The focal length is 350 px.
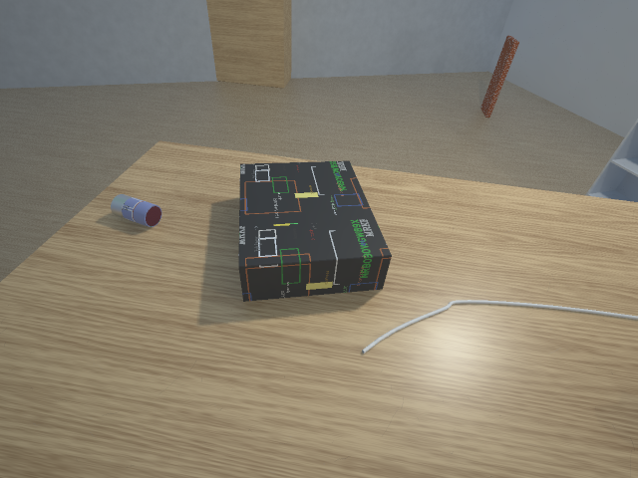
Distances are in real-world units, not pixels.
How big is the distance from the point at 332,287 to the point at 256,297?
0.299ft

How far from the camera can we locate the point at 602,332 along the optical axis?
0.410 meters

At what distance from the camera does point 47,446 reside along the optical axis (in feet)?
0.952

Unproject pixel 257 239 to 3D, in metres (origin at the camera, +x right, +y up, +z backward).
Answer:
(-0.072, -0.001, -0.406)

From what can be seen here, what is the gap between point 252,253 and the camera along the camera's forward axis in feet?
1.275

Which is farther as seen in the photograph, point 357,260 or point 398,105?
point 398,105

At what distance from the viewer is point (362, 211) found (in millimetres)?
459

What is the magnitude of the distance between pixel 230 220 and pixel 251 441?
31.1 cm

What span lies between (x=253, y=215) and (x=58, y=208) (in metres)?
1.500

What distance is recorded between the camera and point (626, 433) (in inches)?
12.80

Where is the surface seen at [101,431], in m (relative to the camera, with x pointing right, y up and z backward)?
(-0.189, -0.167, -0.301)

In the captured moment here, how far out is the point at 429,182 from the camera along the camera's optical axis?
639mm

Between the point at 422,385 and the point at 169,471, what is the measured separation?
0.779 feet

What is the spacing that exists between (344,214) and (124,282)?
11.23 inches

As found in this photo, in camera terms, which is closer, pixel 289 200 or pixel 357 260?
pixel 357 260

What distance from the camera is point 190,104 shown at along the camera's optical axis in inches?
96.40

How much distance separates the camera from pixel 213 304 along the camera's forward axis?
408mm

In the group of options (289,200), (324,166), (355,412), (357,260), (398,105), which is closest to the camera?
(355,412)

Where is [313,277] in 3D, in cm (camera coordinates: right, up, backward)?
(-0.6, -4.5, -40.3)

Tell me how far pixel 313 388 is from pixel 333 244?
157 mm

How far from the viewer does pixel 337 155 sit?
6.584ft

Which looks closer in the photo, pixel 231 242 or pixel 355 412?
pixel 355 412

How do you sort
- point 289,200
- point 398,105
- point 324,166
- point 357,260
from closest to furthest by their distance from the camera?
point 357,260, point 289,200, point 324,166, point 398,105
